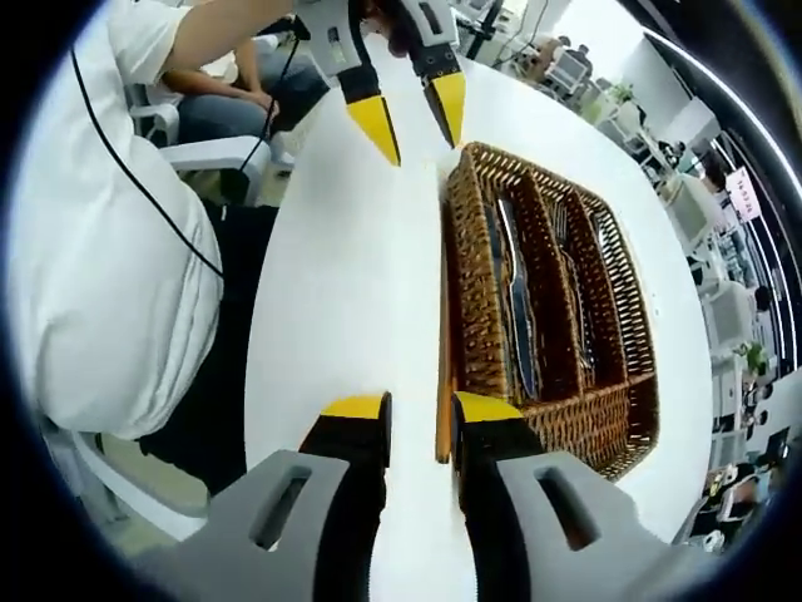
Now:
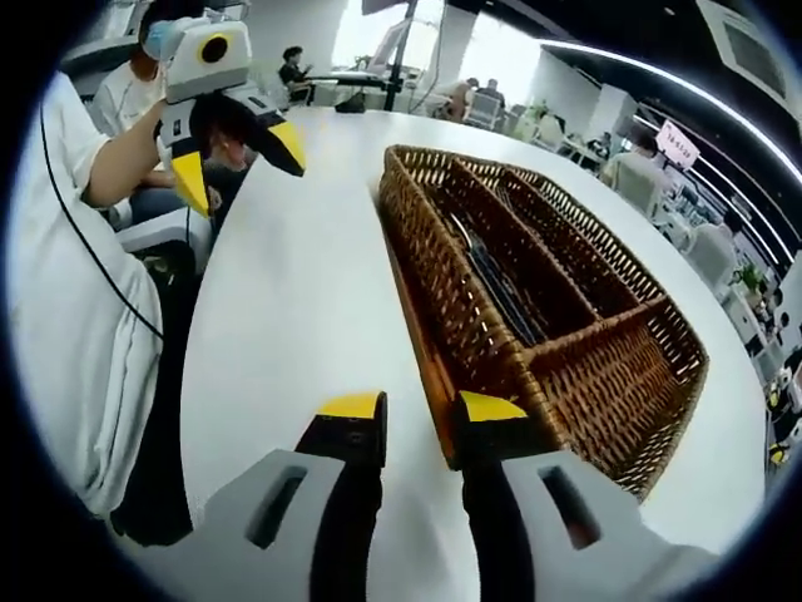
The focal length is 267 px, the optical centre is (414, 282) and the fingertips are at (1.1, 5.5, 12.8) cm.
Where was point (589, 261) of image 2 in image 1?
[604, 313]
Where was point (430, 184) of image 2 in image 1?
[497, 184]
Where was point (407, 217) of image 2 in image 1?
[465, 229]
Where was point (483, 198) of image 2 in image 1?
[537, 224]
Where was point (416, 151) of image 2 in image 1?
[494, 152]
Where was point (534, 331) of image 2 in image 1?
[536, 377]
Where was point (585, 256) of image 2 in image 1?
[604, 307]
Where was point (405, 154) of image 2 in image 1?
[482, 153]
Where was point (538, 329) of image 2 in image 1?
[538, 374]
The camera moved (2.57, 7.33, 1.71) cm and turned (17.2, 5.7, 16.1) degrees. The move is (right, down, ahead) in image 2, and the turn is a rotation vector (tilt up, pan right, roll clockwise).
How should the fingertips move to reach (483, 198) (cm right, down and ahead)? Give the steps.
Same point in image 1: (537, 224)
Lens distortion: small
Corrected for the turn = (537, 224) rotated by (-17.2, -5.7, -16.1) degrees = (494, 279)
Shift in y = 279 - 198 = 81 px
Pixels from centre = 279 - 282 = -3 px
Depth = (focal length * move down - pixels from centre * move ahead) / shift = (267 * 7.33 - (-3) * 1.71) / 81 = (1957.11 - (-5.13)) / 81 = 1962.24 / 81 = 24.2 cm
Right of the camera ~ 6.6 cm
Down from the camera ~ -8.1 cm
From the fingertips = (right, down, depth) - fingertips = (6.6, -8.1, 24.2) - (1.1, 5.5, 12.8) = (5.5, -13.6, 11.4) cm
Between the fingers? no
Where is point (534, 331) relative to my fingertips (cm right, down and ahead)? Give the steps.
Same point in image 1: (536, 377)
Lens distortion: noticeable, but triangulation still works here
Corrected for the turn = (536, 377) rotated by (-17.2, -5.7, -16.1) degrees = (555, 432)
Shift in y = 432 - 331 = 101 px
Pixels from centre = 432 - 282 = 150 px
Depth = (focal length * move down - pixels from centre * move ahead) / shift = (267 * 7.33 - 150 * 1.71) / 101 = (1957.11 - 256.5) / 101 = 1700.61 / 101 = 16.8 cm
Right of the camera ~ 8.2 cm
Down from the camera ~ 3.4 cm
From the fingertips = (right, down, depth) - fingertips = (8.2, 3.4, 16.8) - (1.1, 5.5, 12.8) = (7.1, -2.1, 4.0) cm
Between the fingers? no
